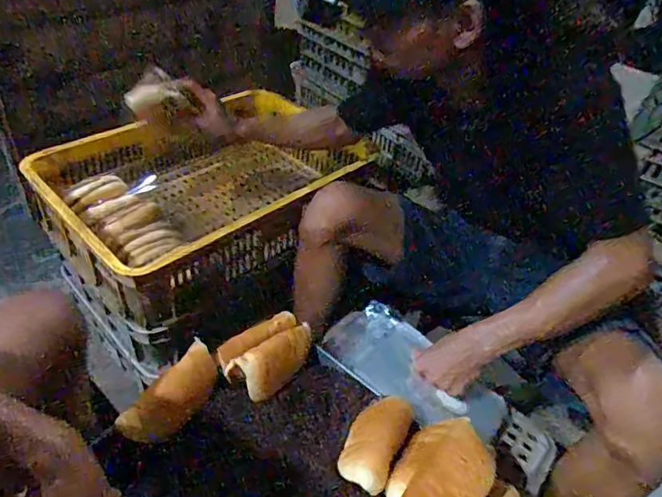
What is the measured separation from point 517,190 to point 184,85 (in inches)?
24.96

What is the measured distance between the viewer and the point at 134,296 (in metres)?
0.782

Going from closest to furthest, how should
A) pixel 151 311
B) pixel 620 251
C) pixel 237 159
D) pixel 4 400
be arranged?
pixel 4 400
pixel 620 251
pixel 151 311
pixel 237 159

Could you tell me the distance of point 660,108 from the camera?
1.186 metres

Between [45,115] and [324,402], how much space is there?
31.12 inches

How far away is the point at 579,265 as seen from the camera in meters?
0.678

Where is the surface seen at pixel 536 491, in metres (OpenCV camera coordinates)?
(0.300, 0.355, 0.743)

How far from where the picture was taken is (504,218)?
0.944 meters

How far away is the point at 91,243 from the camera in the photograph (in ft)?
2.537

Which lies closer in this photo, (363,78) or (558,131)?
(558,131)

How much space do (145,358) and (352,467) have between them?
45.4cm

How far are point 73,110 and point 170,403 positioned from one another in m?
0.624

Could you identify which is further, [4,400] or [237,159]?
[237,159]

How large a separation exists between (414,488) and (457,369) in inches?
8.15

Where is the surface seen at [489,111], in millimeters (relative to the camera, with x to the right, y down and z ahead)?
(281, -243, 882)

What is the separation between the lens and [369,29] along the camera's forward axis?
1091mm

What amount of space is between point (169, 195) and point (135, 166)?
9.5cm

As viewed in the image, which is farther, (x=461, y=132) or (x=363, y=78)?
(x=363, y=78)

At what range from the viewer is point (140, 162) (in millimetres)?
1059

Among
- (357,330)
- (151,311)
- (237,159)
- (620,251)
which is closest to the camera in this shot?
(620,251)

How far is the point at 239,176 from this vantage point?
46.60 inches

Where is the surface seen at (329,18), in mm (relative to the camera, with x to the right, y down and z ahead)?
(-3, -501, 1060)

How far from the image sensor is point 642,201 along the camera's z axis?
50.50 inches
